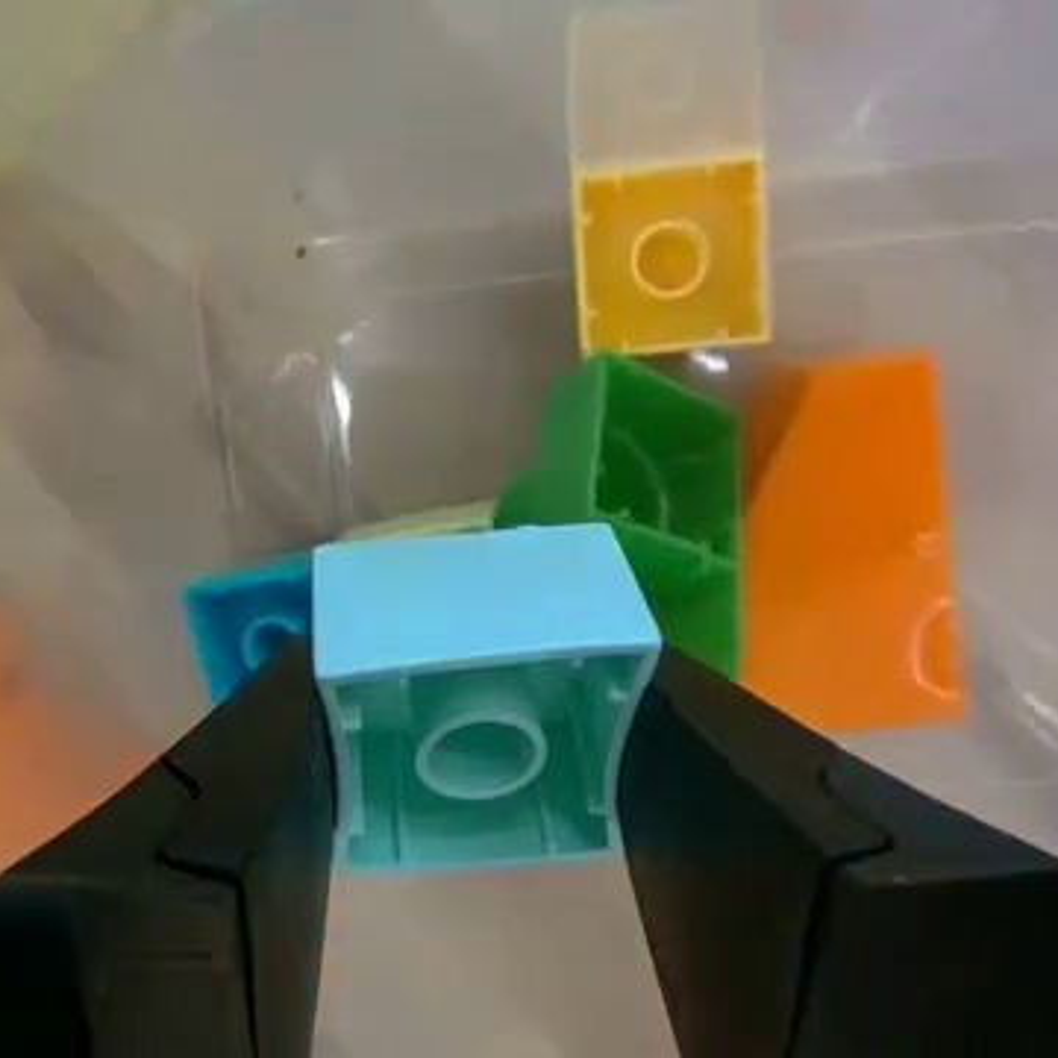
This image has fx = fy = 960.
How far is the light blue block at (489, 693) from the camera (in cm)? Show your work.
Real size ≈ 3.4 cm
Edge pixels: (477, 534), (502, 865)
Size in the image = sqrt((502 - 477)^2 + (865 - 534)^2) = 332 px
Distance = focal length * real size / size in the image = 960 * 3.4 / 332 = 9.8 cm
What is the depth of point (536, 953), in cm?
22.3
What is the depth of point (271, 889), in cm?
6.7
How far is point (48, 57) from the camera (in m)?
0.201
